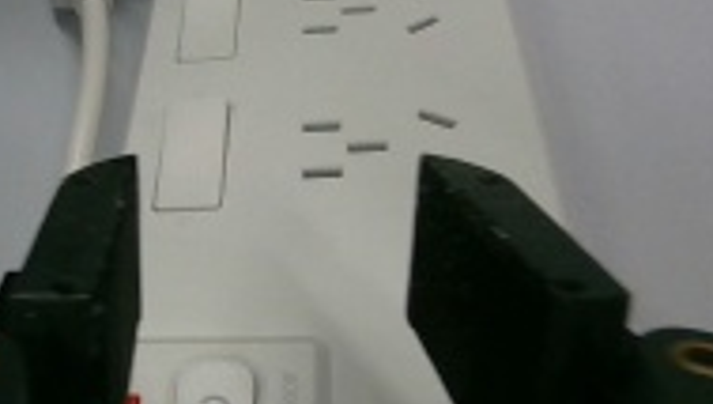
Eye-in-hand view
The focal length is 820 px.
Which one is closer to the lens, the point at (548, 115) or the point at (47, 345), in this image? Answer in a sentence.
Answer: That's the point at (47, 345).
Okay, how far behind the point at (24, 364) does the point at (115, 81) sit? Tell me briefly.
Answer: 15.3 cm behind.
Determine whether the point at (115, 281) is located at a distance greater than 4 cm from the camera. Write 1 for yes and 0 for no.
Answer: 1
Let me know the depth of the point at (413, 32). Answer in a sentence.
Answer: I'd estimate 19.0 cm.
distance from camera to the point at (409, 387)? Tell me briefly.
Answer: Looks like 13.6 cm.
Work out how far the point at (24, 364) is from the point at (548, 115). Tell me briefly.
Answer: Straight line: 16.1 cm.
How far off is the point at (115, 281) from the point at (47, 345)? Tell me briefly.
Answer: Approximately 1.1 cm.
